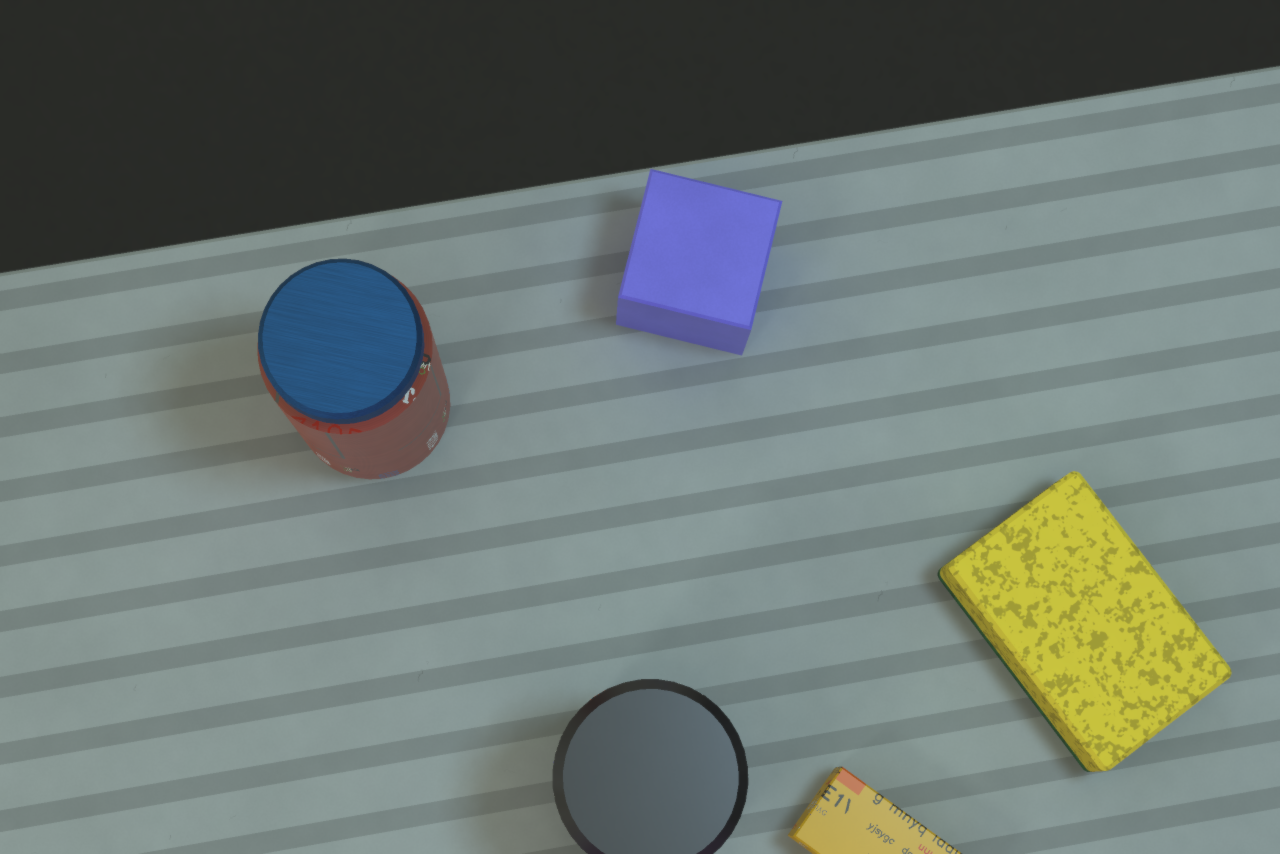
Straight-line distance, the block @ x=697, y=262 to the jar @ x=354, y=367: seventeen centimetres.
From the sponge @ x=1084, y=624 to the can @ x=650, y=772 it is twenty-one centimetres.
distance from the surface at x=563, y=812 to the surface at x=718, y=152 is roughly one hundred seven centimetres
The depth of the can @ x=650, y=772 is eighty-six centimetres.
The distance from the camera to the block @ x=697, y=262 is ninety-five centimetres.
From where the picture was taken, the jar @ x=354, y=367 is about eighty-four centimetres away.
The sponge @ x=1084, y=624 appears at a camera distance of ninety-five centimetres.
